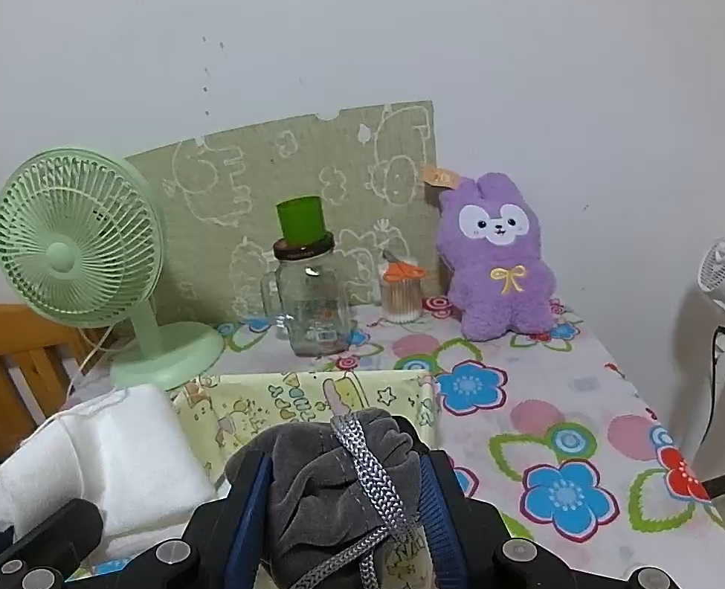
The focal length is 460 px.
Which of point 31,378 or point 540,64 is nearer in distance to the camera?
point 540,64

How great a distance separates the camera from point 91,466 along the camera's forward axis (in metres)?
0.14

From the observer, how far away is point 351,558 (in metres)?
0.10

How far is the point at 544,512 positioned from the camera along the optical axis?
29.8 centimetres

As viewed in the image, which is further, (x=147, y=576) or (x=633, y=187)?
(x=633, y=187)

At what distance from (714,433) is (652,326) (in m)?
0.46

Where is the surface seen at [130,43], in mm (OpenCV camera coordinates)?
(-323, -372, 526)

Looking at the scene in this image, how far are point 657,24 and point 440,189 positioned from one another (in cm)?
46.7

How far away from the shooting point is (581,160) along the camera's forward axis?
60.6cm

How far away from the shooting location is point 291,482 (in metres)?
0.11

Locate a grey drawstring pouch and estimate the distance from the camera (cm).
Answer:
[341,479], 11.0 cm

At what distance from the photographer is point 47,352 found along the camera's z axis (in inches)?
26.92

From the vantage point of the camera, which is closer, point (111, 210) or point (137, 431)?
point (137, 431)

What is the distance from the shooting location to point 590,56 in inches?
21.44

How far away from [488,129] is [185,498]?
1.947ft

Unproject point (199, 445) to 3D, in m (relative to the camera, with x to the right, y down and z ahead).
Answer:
(-0.133, 0.120, 0.341)

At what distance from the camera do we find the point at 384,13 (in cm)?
53.0

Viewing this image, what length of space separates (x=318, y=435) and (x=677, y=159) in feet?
2.49
